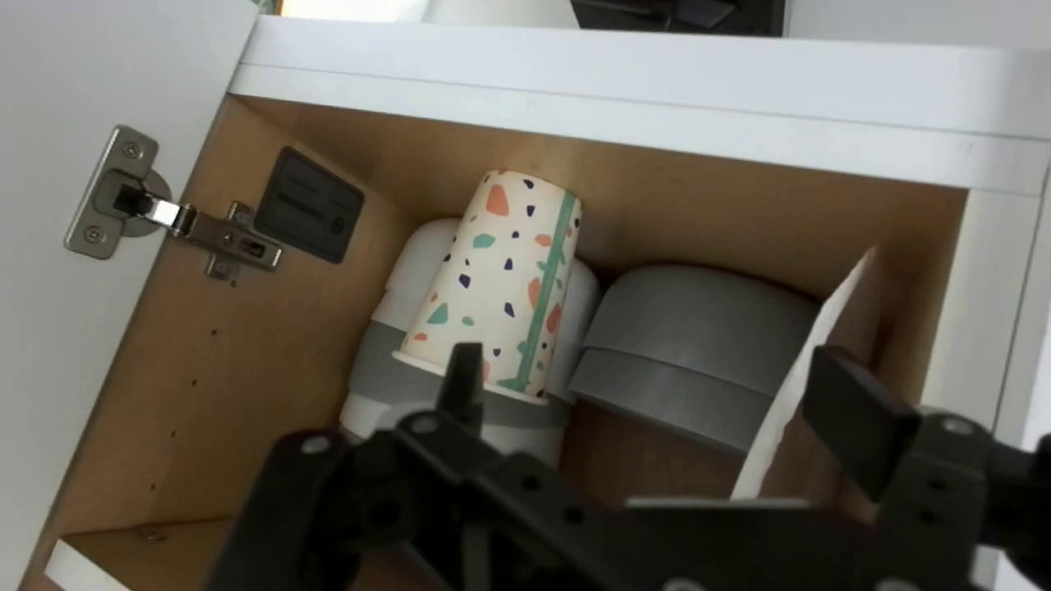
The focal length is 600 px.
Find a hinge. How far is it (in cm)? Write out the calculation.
Location: (126, 208)
Edges: (88, 183), (274, 268)
Apparent size = √((274 − 88)² + (268 − 183)²) = 205 px
True size ≈ 11.0 cm
Distance from the camera = focal length × true size ÷ apparent size = 600 × 11.0 ÷ 205 = 32.2 cm
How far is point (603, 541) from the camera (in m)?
0.08
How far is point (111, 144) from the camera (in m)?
0.29
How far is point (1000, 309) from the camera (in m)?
0.18
